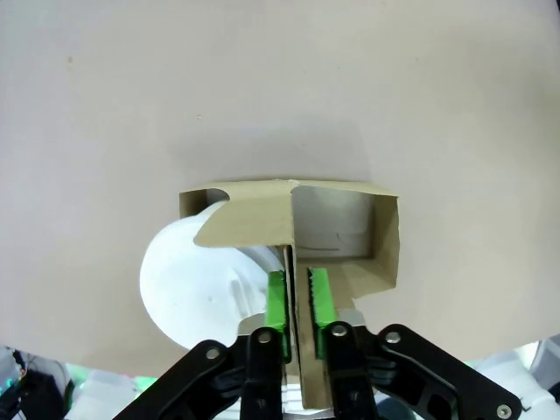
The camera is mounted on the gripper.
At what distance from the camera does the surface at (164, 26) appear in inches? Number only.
11.9
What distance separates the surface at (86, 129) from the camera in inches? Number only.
12.7
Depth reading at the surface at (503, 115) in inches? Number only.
12.3
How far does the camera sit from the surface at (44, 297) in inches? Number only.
14.2
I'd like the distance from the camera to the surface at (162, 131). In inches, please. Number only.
12.8
